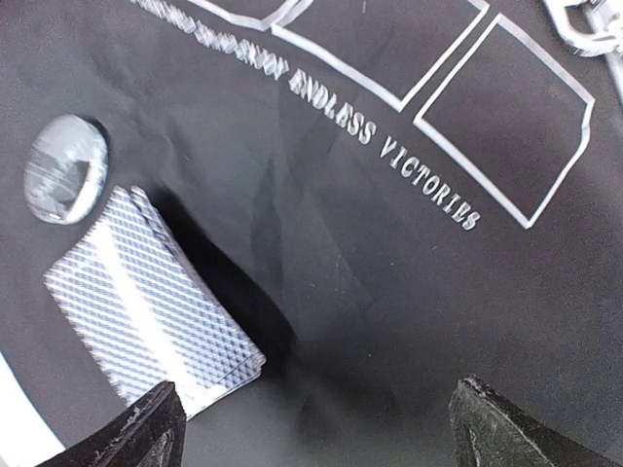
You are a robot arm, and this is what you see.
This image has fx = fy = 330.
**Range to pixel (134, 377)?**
~10.9cm

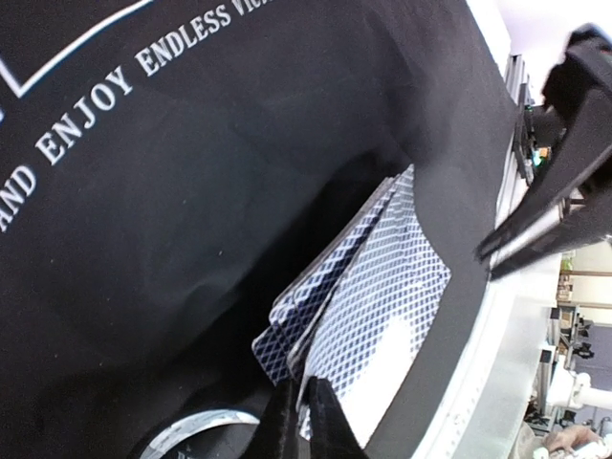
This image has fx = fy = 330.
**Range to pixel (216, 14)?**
~9.5cm

